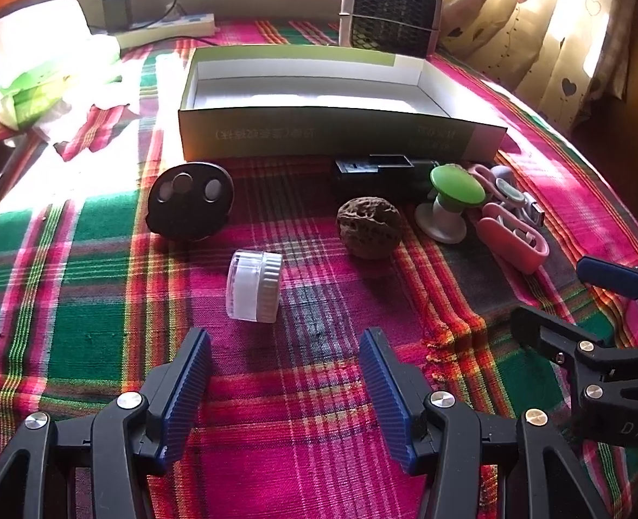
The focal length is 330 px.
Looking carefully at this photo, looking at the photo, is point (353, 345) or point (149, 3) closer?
point (353, 345)

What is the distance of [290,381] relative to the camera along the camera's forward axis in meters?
0.121

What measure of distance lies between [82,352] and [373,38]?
0.402 m

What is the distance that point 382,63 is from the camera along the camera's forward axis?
0.303 m

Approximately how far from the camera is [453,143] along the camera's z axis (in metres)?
0.223

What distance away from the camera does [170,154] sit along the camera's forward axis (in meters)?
0.196

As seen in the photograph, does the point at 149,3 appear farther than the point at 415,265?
Yes

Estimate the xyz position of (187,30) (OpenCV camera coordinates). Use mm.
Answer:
(-184, -337, 379)

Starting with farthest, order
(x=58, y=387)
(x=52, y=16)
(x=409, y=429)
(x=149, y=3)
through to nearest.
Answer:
(x=149, y=3)
(x=52, y=16)
(x=58, y=387)
(x=409, y=429)

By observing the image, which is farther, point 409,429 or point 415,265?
point 415,265

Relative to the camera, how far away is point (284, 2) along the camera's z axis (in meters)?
0.517

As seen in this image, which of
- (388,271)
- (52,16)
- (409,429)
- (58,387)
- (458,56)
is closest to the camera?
(409,429)

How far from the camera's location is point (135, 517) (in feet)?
0.127

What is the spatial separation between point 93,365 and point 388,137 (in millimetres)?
211

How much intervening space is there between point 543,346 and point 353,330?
0.089m

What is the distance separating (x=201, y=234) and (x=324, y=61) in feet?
0.792

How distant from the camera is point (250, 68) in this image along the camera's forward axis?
0.912 feet

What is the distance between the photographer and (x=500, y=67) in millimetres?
647

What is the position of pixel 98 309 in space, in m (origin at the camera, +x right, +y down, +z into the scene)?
(-0.097, 0.023, 0.124)

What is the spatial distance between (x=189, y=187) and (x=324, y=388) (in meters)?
0.108

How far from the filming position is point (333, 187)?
0.186 metres

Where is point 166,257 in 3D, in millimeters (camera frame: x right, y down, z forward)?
(-72, -1, 147)

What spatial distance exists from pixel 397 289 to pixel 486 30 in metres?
0.718
